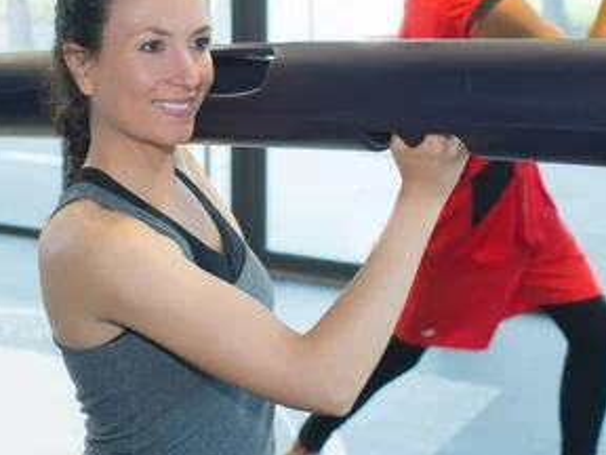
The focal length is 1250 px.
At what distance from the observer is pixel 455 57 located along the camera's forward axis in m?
1.28

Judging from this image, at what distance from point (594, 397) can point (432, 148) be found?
1.69m

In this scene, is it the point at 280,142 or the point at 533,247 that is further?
the point at 533,247

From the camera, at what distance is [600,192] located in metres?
5.33

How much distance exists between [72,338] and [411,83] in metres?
0.48

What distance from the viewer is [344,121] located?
4.46 feet

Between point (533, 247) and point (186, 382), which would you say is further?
point (533, 247)

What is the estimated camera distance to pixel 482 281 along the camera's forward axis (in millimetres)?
2799

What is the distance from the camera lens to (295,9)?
17.0 ft

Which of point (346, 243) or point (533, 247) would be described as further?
point (346, 243)

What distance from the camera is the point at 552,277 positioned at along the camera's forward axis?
280cm

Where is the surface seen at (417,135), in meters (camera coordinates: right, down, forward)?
(0.12, -0.10, 1.32)

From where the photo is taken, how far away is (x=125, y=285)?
1352mm

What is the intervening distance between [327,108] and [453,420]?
8.05 feet

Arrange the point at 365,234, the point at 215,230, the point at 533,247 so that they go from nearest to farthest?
the point at 215,230 < the point at 533,247 < the point at 365,234

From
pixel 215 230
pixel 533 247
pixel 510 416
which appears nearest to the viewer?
pixel 215 230

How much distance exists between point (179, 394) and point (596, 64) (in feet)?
1.95

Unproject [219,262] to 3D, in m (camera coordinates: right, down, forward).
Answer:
(-0.10, 0.04, 1.52)

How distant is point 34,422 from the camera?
358cm

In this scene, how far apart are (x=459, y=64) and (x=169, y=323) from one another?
16.1 inches

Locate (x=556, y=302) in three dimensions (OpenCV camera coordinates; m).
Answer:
(0.56, 0.16, 2.83)

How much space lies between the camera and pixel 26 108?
1.65 meters

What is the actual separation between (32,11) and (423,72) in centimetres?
497
